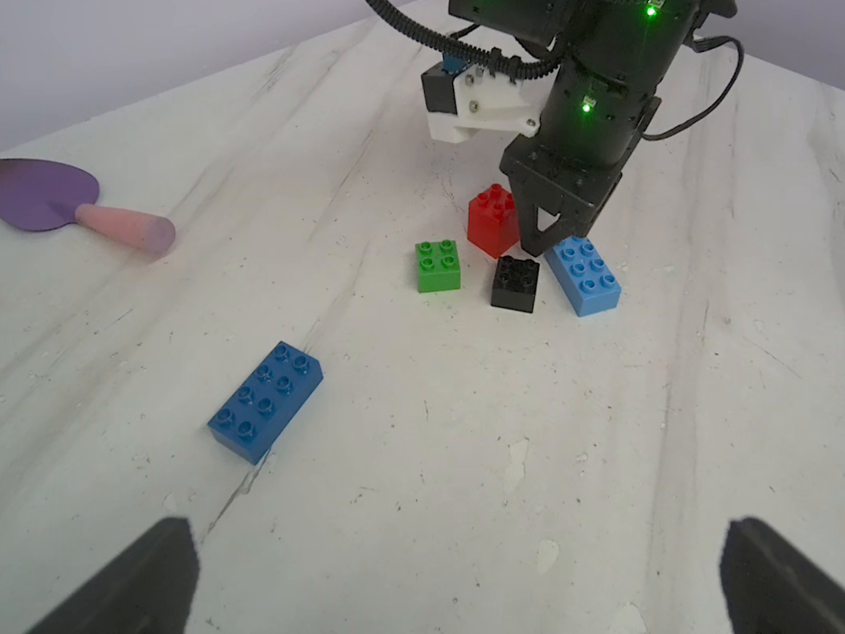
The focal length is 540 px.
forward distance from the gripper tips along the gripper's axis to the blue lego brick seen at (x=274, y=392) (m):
0.194
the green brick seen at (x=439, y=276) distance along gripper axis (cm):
29.0
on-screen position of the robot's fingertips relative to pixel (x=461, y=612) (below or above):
above
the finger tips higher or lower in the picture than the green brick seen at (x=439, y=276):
lower
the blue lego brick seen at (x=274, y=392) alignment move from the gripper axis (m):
0.120 to the left / 0.137 down
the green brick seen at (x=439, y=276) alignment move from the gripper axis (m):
0.023 to the left / 0.115 down
